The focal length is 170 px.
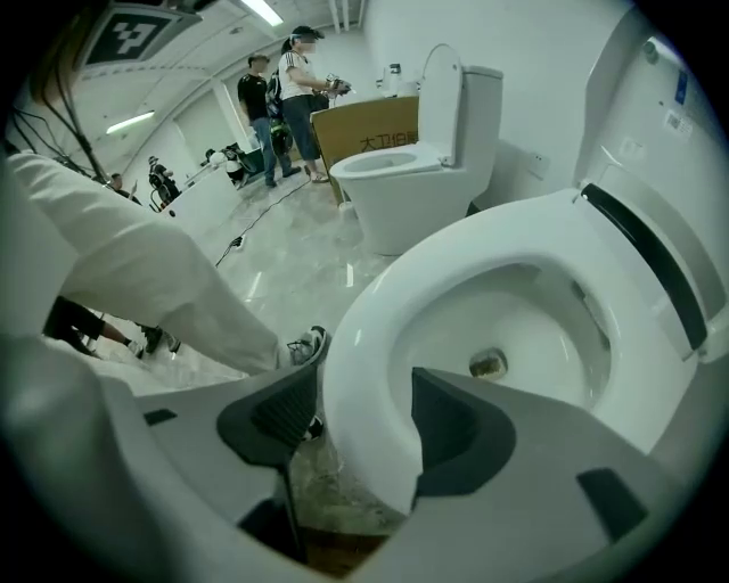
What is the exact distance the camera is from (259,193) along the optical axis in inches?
71.05

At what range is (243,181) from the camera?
2.26m

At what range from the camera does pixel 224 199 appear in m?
1.59

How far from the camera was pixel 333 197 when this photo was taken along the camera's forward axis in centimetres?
125.2

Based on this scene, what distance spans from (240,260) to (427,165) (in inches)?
46.74

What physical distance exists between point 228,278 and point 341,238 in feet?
2.51

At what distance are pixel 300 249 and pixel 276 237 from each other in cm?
29.8

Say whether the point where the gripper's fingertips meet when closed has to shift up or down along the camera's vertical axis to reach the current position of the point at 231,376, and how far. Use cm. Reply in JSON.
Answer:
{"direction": "down", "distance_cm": 33.5}

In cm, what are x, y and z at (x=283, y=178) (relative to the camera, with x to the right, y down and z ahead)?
(-106.6, -144.0, 195.5)

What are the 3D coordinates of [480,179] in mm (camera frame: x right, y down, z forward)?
(404, -367, 467)

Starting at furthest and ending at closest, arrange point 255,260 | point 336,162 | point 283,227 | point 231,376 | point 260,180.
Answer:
point 260,180 → point 283,227 → point 255,260 → point 336,162 → point 231,376

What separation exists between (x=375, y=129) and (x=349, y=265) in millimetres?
730

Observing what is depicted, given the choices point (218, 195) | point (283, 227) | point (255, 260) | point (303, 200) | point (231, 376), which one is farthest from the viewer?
point (218, 195)

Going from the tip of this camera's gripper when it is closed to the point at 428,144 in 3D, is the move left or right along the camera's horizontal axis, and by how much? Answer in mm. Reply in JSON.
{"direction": "right", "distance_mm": 274}

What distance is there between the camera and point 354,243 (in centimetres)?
87.8

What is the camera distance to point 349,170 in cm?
61.0

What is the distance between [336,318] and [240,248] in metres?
1.00

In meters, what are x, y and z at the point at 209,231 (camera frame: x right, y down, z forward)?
(-1.712, -0.602, 1.484)

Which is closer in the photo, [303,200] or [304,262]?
[304,262]

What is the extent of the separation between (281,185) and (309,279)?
1.69m

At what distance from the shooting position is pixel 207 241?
1368mm

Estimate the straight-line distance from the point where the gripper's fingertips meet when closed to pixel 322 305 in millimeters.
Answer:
600

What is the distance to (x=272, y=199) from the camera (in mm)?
1522

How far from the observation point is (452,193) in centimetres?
51.1

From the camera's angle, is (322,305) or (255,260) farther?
(255,260)

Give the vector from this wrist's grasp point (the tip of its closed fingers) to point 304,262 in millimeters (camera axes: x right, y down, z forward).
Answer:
(-296, -174, 757)

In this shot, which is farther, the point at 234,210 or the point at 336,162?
the point at 234,210
